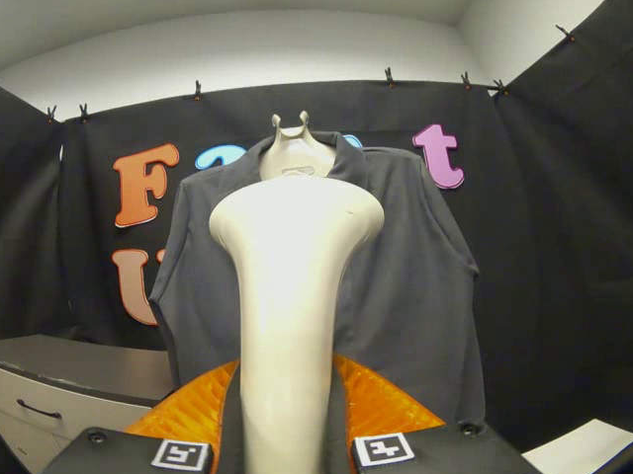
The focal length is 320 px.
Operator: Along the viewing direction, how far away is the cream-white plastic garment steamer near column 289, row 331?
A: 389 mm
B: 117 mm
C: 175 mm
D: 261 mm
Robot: B
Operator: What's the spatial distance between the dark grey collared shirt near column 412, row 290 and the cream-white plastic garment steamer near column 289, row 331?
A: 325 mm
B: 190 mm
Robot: A
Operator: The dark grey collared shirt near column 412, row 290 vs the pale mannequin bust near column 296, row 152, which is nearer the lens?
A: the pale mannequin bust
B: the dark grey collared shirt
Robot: B
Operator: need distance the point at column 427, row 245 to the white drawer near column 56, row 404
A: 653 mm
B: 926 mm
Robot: A
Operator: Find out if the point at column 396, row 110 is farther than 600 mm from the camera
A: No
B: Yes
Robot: B
